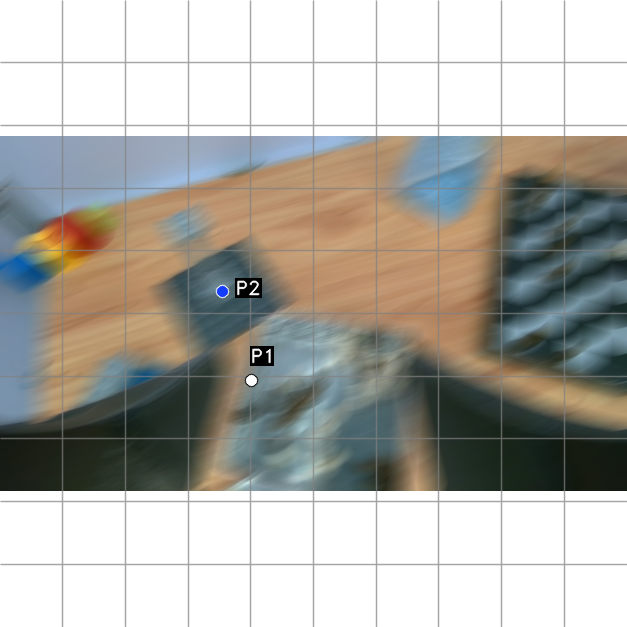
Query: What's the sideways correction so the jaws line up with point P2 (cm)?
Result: Left: 12.1 cm.
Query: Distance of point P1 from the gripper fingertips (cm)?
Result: 23.6 cm.
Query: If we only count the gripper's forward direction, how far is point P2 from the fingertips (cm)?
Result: 19.5 cm.
